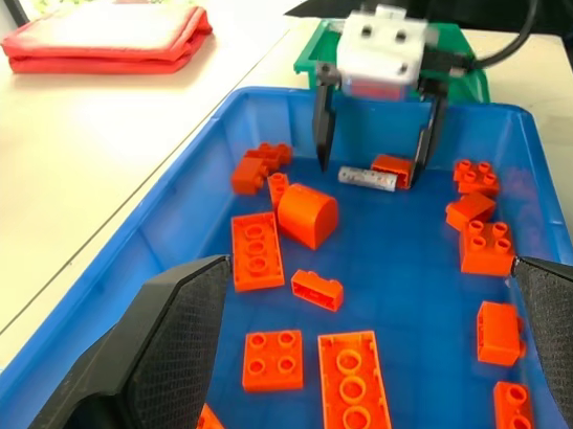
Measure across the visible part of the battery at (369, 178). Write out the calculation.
Real span ≈ 4.5 cm
Endpoints: (339, 173), (396, 183)
Span in pixels = √((396 − 339)² + (183 − 173)²) = 58 px
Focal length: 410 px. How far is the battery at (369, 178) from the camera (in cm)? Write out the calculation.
Depth = focal length × real span ÷ span in pixels = 410 × 4.5 ÷ 58 = 31.8 cm
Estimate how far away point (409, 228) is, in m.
0.285
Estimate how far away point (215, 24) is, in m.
0.642
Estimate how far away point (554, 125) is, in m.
0.407
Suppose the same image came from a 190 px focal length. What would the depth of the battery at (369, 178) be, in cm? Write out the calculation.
Depth = focal length × real span ÷ span in pixels = 190 × 4.5 ÷ 58 = 14.7 cm
